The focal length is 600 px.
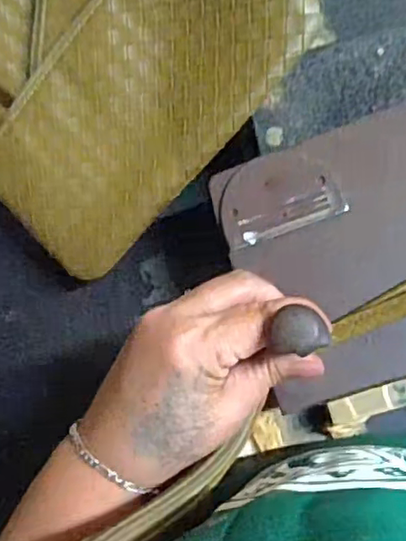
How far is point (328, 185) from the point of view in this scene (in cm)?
32.7

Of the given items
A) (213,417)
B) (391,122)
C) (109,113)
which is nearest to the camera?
(213,417)

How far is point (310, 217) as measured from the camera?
1.065ft

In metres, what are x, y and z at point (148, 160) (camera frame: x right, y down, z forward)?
(-0.033, -0.062, 0.366)

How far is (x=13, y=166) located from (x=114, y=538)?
253 mm

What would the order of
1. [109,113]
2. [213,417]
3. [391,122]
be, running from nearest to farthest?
[213,417]
[391,122]
[109,113]

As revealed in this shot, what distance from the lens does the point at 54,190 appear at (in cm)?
37.7

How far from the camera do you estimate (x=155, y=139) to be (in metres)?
0.365

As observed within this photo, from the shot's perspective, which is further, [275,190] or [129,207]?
[129,207]

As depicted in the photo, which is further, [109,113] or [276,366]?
[109,113]

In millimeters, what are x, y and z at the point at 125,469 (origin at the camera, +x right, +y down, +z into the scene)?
(-33, 85, 245)

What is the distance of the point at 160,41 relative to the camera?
36.0 centimetres

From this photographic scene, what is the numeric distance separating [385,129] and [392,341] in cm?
10.9

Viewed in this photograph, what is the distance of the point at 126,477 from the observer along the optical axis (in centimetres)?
24.5

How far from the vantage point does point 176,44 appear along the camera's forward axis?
359 mm

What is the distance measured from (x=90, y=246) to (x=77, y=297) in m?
0.055

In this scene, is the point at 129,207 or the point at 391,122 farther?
the point at 129,207

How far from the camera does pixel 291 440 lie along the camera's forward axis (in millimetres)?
377

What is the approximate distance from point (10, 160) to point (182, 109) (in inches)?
4.40

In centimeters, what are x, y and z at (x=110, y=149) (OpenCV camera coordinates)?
(-5.6, -7.0, 37.1)

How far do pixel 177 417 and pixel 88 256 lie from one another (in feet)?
0.557

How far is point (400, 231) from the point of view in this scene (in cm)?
31.7

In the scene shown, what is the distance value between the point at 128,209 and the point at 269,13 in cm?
12.9
